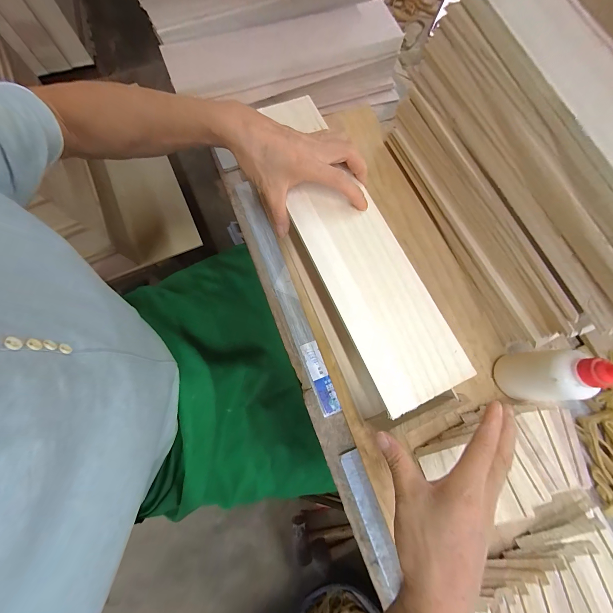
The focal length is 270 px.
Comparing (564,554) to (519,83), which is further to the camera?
(564,554)

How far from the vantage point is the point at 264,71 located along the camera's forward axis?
16.88 inches

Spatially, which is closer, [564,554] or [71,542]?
[71,542]

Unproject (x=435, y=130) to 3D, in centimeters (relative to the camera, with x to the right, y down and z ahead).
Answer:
(17.8, -24.3, 36.7)

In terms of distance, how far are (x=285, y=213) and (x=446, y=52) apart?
26.8cm

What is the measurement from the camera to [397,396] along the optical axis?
0.24 m

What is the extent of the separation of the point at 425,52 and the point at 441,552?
20.27 inches

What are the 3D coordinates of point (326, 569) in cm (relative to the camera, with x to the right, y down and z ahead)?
(6.2, 82.5, 83.2)

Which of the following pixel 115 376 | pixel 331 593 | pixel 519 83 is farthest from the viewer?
pixel 331 593

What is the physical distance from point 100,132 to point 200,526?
1130 millimetres

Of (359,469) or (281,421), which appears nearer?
(359,469)

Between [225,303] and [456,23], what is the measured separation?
480 millimetres

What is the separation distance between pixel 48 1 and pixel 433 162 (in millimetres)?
1756

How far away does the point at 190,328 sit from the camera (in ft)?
1.46

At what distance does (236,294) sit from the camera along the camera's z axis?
1.683ft

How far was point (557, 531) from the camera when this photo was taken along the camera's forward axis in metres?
0.32

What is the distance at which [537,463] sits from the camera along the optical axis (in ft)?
1.02

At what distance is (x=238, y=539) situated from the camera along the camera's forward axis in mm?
898

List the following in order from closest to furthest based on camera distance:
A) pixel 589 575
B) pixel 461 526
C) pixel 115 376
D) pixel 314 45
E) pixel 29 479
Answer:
pixel 29 479
pixel 461 526
pixel 115 376
pixel 589 575
pixel 314 45

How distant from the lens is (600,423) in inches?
14.29

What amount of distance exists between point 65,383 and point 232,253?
16.30 inches

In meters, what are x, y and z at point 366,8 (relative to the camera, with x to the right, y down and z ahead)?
(0.101, -0.502, 0.448)

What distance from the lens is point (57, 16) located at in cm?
111.9
